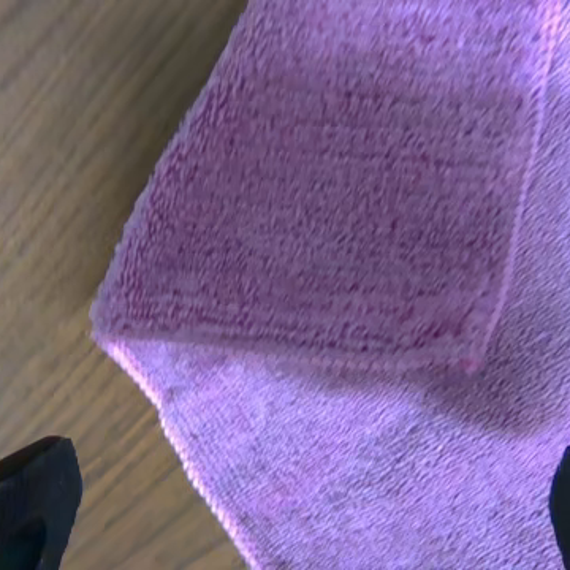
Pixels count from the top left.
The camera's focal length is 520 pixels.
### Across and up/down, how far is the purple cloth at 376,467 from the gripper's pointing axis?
18 millimeters right, then 32 millimeters down.

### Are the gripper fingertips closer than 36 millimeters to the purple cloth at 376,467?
Nope.

